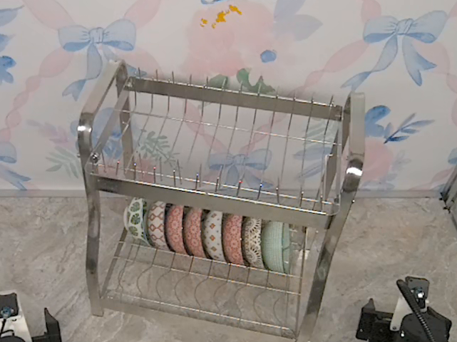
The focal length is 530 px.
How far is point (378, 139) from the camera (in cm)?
115.5
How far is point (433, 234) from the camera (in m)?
1.164
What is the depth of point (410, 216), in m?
1.200
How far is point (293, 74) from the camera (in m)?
1.042
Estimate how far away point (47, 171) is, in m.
1.220
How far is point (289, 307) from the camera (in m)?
1.021
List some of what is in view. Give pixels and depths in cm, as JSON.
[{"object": "green leaf pattern bowl", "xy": [135, 218], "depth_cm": 102.5}, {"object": "blue triangle pattern bowl", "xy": [157, 231], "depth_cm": 102.5}, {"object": "black floral bowl", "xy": [174, 219], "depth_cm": 101.9}, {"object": "maroon patterned white bowl", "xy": [252, 226], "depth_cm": 100.7}, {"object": "black floral bowl", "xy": [232, 231], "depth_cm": 100.1}]
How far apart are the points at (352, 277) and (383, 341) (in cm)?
23.9
